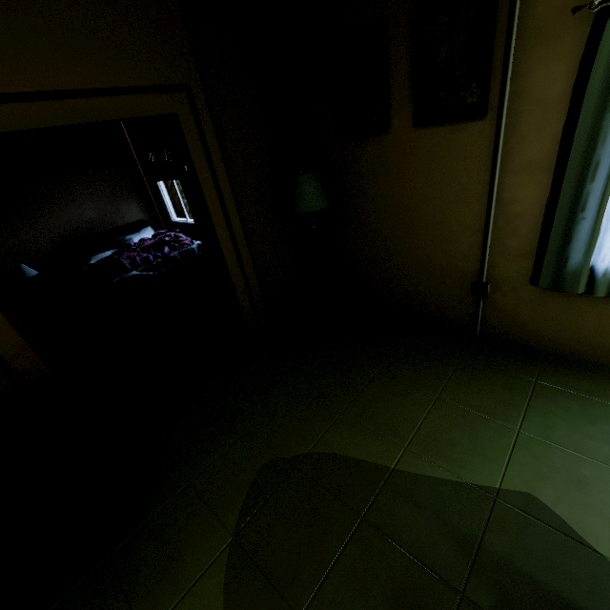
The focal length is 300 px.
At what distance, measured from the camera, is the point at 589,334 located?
7.17 ft

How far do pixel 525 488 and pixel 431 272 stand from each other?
1.72m

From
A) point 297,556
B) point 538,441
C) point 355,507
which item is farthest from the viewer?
point 538,441

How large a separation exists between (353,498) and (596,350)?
6.71 ft

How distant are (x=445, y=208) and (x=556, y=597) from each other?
2.30 metres

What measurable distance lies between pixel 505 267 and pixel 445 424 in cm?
128

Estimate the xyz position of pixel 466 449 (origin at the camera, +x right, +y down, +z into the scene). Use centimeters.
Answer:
(98, 88, 186)

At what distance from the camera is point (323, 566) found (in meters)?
1.49

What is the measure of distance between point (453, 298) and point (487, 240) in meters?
0.62

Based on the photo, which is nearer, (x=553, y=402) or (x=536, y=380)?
(x=553, y=402)

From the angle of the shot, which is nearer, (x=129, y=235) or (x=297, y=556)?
(x=297, y=556)

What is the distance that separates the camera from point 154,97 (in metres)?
2.12

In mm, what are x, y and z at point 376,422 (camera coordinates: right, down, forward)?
(503, 822, 2131)

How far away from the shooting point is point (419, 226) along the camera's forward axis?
2641 mm

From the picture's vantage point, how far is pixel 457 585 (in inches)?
52.9

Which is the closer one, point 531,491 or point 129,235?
point 531,491

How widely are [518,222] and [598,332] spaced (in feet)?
3.13

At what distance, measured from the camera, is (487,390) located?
2197 millimetres

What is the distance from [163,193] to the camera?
5.61 meters

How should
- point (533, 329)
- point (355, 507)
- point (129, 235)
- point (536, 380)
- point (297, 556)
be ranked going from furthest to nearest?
1. point (129, 235)
2. point (533, 329)
3. point (536, 380)
4. point (355, 507)
5. point (297, 556)

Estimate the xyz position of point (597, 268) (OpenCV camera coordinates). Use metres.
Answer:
(1.85, -0.23, 1.94)

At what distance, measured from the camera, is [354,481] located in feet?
5.94

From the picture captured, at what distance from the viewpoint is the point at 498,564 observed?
138 cm
